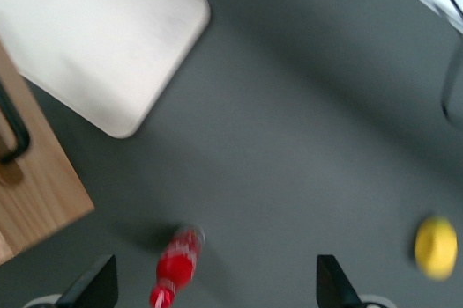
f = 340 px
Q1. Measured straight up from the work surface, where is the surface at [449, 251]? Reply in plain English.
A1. Measured up from the work surface, the surface at [449, 251] is at 2.0 inches.

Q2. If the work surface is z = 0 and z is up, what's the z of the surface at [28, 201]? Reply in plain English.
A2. Relative to the work surface, the height of the surface at [28, 201] is 11.6 inches.

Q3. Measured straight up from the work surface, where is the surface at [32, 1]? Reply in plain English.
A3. The surface at [32, 1] is 0.0 inches above the work surface.

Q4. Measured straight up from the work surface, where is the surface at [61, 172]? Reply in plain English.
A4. Relative to the work surface, the height of the surface at [61, 172] is 9.8 inches.

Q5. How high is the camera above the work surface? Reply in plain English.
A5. The lens's height over the work surface is 22.0 inches.

